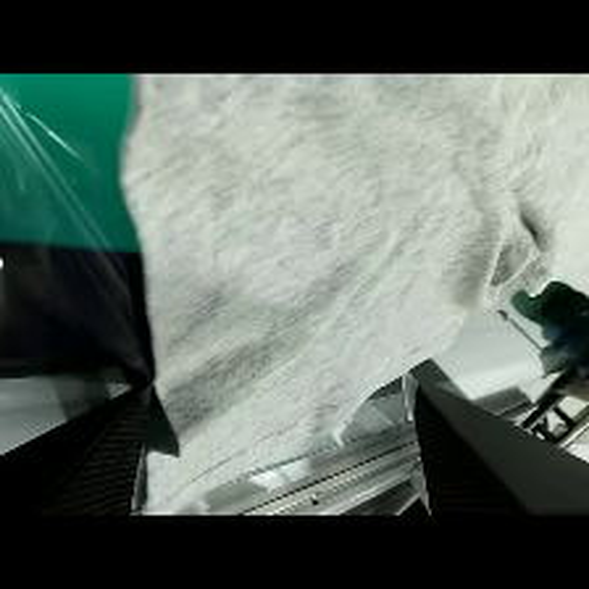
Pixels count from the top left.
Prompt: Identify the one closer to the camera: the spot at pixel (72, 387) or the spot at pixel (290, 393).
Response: The spot at pixel (72, 387)

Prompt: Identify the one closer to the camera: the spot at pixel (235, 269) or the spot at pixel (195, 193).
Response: The spot at pixel (195, 193)

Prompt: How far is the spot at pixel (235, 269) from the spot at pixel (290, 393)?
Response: About 10 centimetres

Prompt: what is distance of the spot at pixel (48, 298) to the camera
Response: About 15 centimetres

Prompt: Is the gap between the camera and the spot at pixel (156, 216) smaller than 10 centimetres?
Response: No

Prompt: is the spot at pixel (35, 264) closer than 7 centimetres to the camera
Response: No

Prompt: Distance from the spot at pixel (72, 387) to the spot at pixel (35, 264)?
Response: About 5 centimetres

